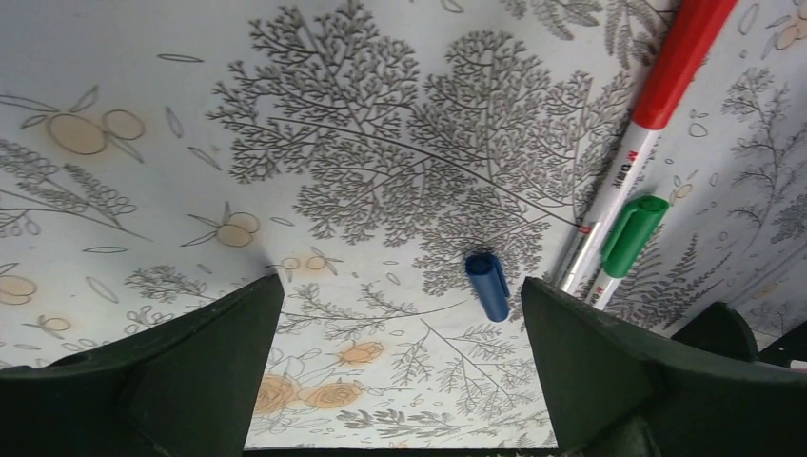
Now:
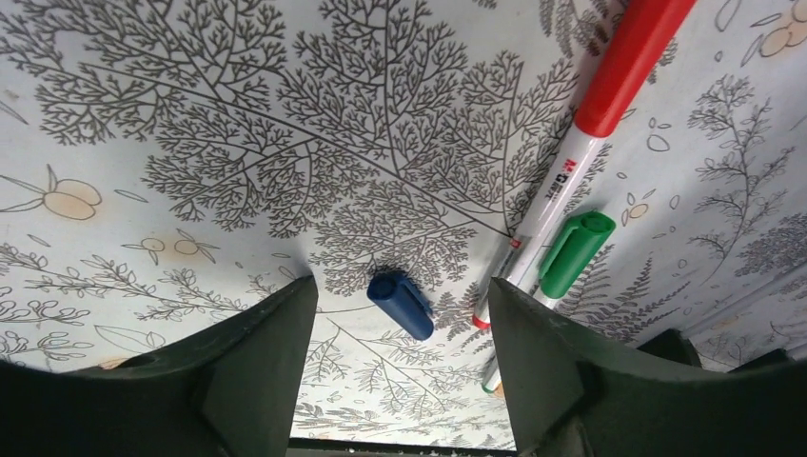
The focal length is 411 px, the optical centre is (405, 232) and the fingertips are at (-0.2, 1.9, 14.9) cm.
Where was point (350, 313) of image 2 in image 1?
[440, 312]
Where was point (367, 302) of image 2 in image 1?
[456, 298]
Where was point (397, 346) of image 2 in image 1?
[476, 341]
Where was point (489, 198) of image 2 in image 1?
[562, 193]
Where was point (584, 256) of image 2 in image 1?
[643, 235]
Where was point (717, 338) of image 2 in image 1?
[759, 308]
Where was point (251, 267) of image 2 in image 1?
[365, 276]
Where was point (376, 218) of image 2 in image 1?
[470, 220]
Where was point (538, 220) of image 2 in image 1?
[606, 206]
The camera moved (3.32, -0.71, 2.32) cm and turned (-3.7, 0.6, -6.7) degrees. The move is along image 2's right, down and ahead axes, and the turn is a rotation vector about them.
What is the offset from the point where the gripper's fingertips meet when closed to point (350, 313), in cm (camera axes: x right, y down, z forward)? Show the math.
Same point in image 1: (440, 312)
Lens distortion: small
With the camera's turn undone = (440, 312) rotated by (3.7, -0.6, 6.7) degrees = (427, 288)
Parallax in x = 427 − 350 = 77 px
Pixels from centre = 427 − 405 = 22 px
Depth = (focal length × move right − pixels from centre × move ahead) / parallax = (411 × 3.32 − 22 × 2.32) / 77 = (1364.52 − 51.04) / 77 = 1313.48 / 77 = 17.1 cm
Right of the camera = (x − centre x) × depth / focal length = (350 − 405) × 17.1 / 411 = -2.3 cm
Down from the camera = (y − centre y) × depth / focal length = (313 − 232) × 17.1 / 411 = 3.4 cm
Offset = (right, down, depth) − fingertips = (-2.3, 3.4, 17.1) − (-0.2, 1.9, 14.9) = (-2.1, 1.5, 2.2) cm
If I closed now, would that point be between the fingertips? no
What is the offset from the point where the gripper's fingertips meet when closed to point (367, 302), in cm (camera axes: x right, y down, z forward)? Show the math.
Same point in image 1: (456, 298)
Lens distortion: small
With the camera's turn undone = (456, 298) rotated by (3.7, -0.6, 6.7) degrees = (445, 276)
Parallax in x = 445 − 367 = 78 px
Pixels from centre = 445 − 405 = 40 px
Depth = (focal length × move right − pixels from centre × move ahead) / parallax = (411 × 3.32 − 40 × 2.32) / 78 = (1364.52 − 92.8) / 78 = 1271.72 / 78 = 16.3 cm
Right of the camera = (x − centre x) × depth / focal length = (367 − 405) × 16.3 / 411 = -1.5 cm
Down from the camera = (y − centre y) × depth / focal length = (302 − 232) × 16.3 / 411 = 2.8 cm
Offset = (right, down, depth) − fingertips = (-1.5, 2.8, 16.3) − (-0.2, 1.9, 14.9) = (-1.3, 0.9, 1.4) cm
If I closed now, would that point be between the fingertips? maybe
